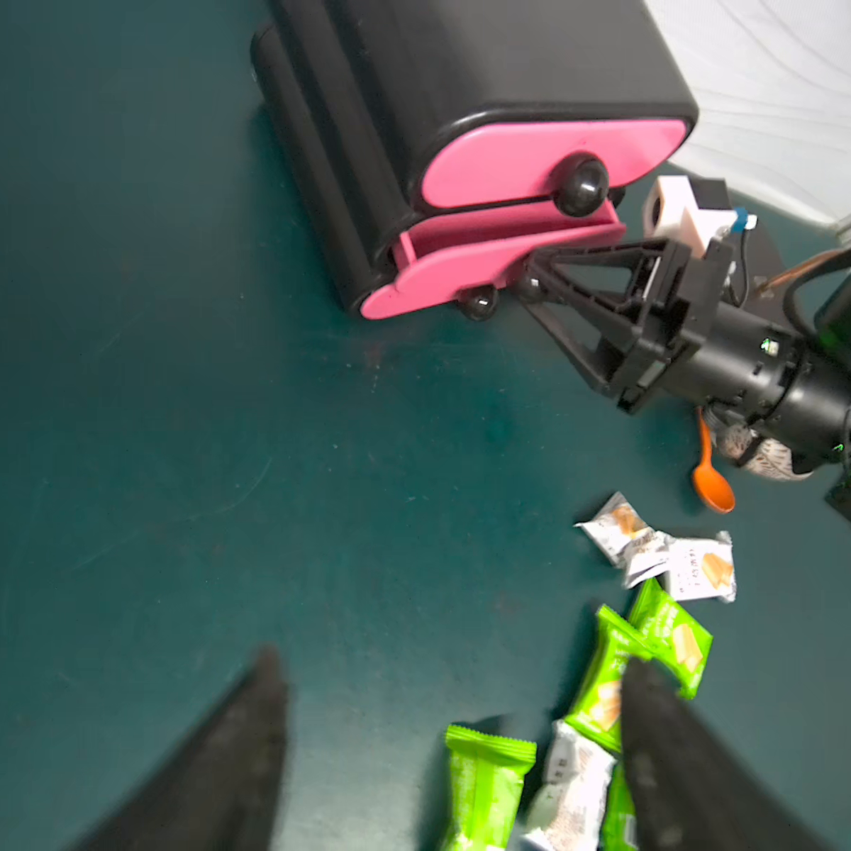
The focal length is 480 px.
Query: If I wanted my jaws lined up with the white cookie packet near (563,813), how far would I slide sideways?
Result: 6.6cm right
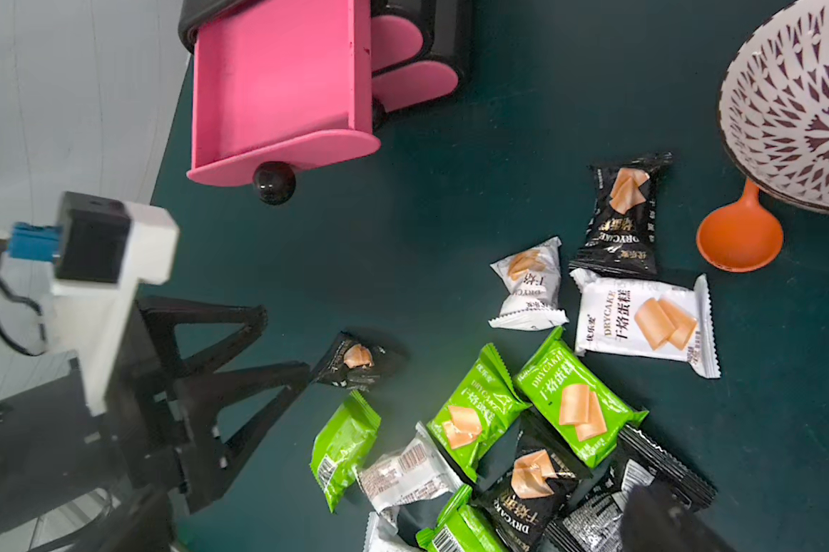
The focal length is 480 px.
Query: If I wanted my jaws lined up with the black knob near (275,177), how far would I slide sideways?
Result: 8.8cm left
